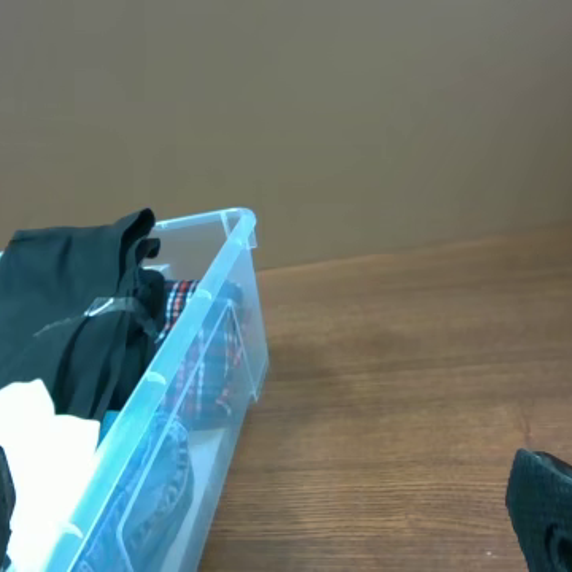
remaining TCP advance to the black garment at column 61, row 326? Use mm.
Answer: Approx. 210 mm.
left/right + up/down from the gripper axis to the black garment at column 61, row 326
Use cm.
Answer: It's 13.5 cm to the left and 8.7 cm down.
